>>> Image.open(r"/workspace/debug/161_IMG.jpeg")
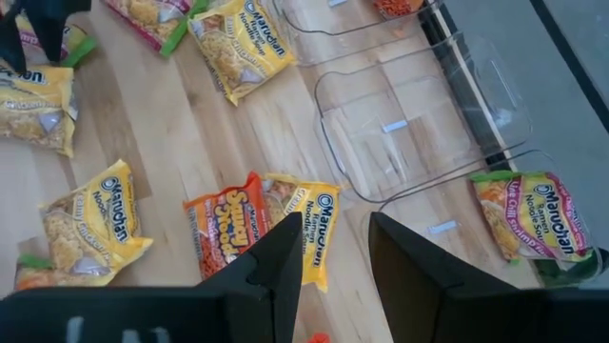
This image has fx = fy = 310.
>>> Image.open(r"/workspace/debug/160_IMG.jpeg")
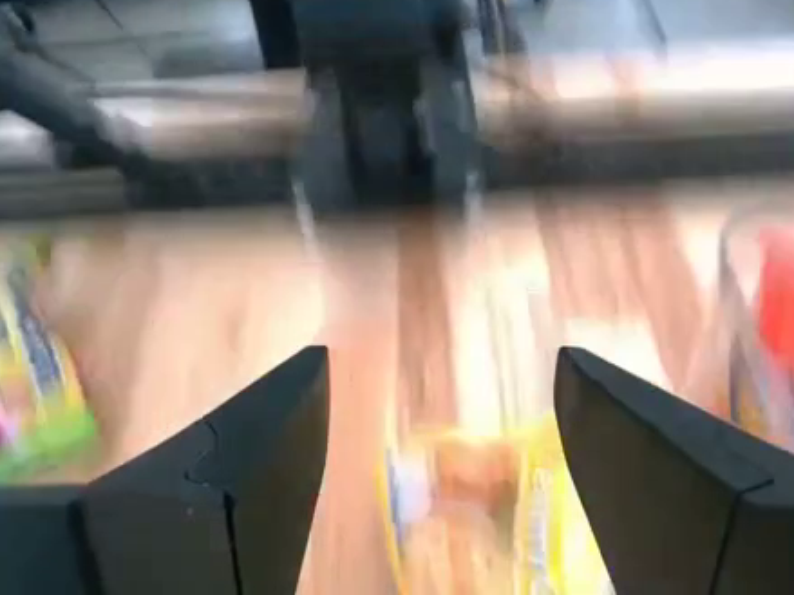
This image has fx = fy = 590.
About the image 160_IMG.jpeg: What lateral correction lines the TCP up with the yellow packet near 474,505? Right 2.1 cm
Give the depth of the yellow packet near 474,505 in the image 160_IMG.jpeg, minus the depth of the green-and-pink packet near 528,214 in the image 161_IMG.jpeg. -18.5 cm
